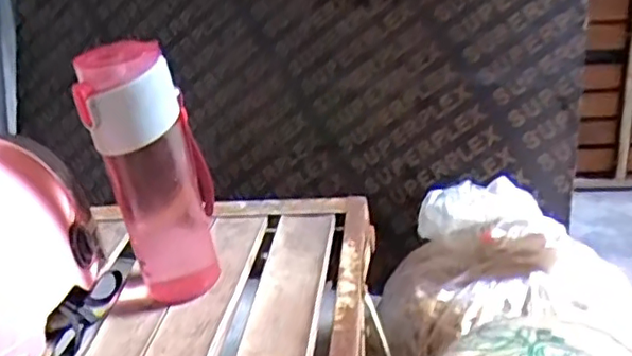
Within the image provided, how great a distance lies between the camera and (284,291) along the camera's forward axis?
0.59 m

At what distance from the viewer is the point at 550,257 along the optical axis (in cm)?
99.0

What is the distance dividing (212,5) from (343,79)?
315 mm

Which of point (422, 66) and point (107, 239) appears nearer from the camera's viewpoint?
point (107, 239)

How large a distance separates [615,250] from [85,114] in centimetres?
129.0

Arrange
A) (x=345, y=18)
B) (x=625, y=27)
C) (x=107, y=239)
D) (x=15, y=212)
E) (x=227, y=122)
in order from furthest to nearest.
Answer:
1. (x=625, y=27)
2. (x=227, y=122)
3. (x=345, y=18)
4. (x=107, y=239)
5. (x=15, y=212)

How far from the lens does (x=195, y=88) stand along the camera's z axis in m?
1.50

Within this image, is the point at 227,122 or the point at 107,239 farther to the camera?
the point at 227,122

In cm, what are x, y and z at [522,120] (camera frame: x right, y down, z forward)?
(37.4, -10.5, 119.8)

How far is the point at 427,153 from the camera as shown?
48.50 inches

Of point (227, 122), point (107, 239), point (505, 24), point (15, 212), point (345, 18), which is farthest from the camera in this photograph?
point (227, 122)

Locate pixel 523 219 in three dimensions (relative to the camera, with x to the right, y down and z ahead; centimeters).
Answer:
(31.4, 6.3, 100.0)

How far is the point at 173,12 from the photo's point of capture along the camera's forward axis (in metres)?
1.43

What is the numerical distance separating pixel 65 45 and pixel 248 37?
486 millimetres

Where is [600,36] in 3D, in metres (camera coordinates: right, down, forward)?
(0.706, -0.351, 1.638)

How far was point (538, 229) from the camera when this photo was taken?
992mm

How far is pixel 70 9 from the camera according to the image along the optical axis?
149.5 cm

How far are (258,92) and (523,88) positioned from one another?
51.7 centimetres

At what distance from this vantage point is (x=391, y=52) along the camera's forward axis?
1289mm

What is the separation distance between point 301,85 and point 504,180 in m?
0.47

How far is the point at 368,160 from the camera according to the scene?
129.3cm

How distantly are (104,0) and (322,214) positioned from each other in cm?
102.6

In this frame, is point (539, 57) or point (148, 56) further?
point (539, 57)
